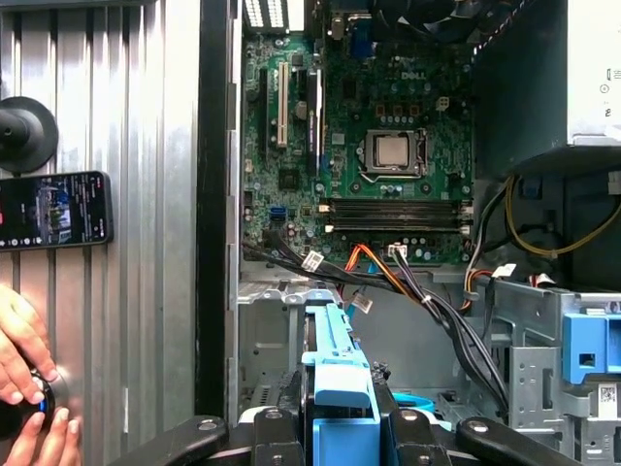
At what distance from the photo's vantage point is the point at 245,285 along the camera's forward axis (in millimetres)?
347

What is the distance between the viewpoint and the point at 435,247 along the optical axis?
40.8 centimetres

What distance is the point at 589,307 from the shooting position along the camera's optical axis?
264 millimetres

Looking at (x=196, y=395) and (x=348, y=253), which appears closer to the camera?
(x=196, y=395)

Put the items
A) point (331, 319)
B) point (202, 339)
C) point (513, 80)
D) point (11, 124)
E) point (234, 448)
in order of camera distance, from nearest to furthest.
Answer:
point (234, 448) → point (331, 319) → point (202, 339) → point (513, 80) → point (11, 124)

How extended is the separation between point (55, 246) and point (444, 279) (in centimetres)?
42.0

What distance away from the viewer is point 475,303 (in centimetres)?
39.1

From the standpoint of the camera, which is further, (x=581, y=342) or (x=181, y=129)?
(x=181, y=129)

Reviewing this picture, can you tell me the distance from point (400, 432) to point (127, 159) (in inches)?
16.33

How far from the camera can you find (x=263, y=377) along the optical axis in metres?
0.418

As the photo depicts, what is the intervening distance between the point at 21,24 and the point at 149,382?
1.379ft

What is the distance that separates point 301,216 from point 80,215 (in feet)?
0.777

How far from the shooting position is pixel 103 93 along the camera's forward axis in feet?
1.380

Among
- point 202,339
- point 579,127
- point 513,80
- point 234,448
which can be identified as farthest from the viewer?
point 513,80

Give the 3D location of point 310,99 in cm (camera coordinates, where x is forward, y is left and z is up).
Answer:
(34.0, 0.0, 12.2)

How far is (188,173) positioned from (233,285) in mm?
211

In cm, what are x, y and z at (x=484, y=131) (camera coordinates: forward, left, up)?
(40.0, -18.2, 11.1)

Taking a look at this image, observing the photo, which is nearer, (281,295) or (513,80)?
(281,295)

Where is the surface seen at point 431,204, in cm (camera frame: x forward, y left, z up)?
(40.4, -12.7, 3.5)

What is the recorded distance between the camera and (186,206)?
42.1 cm

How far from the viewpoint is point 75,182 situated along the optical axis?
1.337ft

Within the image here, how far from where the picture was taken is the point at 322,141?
1.108 ft

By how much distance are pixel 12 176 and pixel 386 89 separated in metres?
0.419
